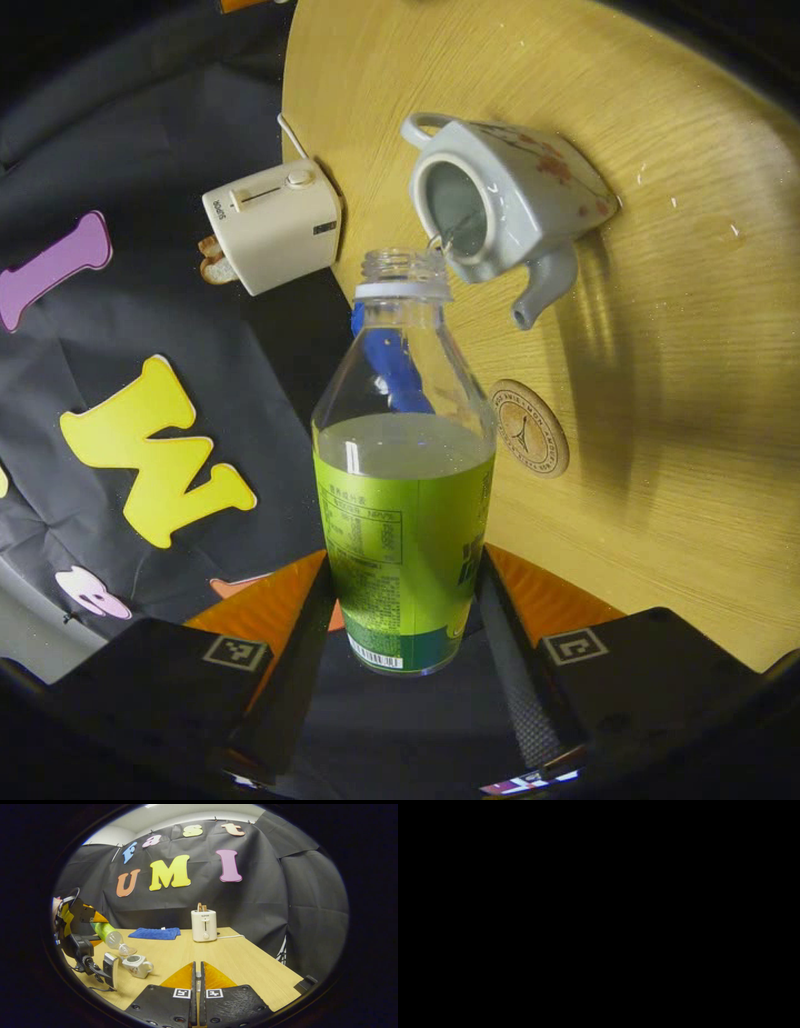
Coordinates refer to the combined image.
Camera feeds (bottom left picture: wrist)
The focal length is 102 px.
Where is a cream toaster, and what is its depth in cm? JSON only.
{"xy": [204, 925], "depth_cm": 49.9}
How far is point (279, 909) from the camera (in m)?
0.600
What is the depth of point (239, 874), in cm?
61.3
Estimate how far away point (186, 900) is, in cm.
74.7
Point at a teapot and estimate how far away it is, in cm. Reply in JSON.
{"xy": [136, 965], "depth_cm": 19.9}
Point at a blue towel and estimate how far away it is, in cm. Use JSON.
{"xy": [154, 933], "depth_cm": 66.1}
